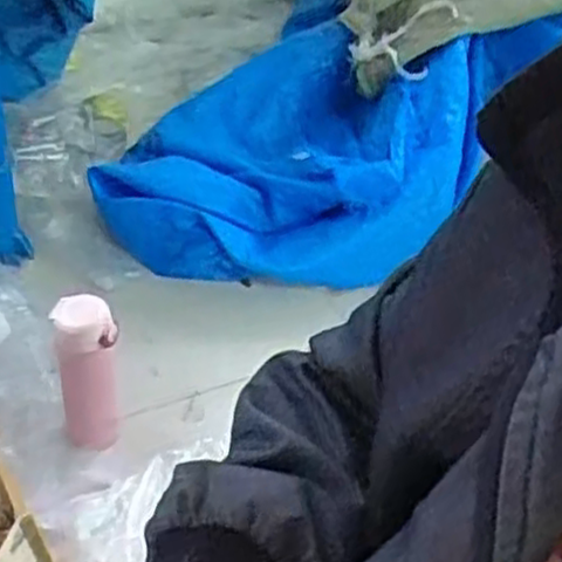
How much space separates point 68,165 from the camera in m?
1.35

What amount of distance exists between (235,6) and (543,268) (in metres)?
1.64

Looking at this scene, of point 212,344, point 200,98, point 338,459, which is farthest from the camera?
point 200,98

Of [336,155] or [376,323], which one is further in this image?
[336,155]

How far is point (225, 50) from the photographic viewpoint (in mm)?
1748

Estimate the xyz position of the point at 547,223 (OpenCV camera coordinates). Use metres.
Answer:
(0.066, -0.014, 0.222)

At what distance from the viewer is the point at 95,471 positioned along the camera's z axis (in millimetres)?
1022

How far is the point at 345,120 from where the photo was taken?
1379 mm

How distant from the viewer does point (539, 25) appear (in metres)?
1.40

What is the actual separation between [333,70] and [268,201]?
28.3cm

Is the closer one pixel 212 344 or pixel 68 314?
pixel 68 314

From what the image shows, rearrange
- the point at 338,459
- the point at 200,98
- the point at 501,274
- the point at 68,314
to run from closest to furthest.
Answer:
the point at 501,274, the point at 338,459, the point at 68,314, the point at 200,98

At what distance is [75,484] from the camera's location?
39.25 inches

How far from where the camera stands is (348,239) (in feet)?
4.08

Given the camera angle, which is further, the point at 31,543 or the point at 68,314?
the point at 68,314

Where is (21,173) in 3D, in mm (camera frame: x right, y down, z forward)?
(-375, -155, 1246)

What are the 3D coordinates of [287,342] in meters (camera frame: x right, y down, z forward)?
(0.008, 0.086, 1.213)

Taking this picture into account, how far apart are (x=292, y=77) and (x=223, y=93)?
0.405 feet

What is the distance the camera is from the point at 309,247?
1241 mm

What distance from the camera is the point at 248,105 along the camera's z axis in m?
1.43

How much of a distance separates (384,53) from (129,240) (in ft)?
1.72

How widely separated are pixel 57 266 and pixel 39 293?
0.252 ft

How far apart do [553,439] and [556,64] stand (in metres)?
0.09
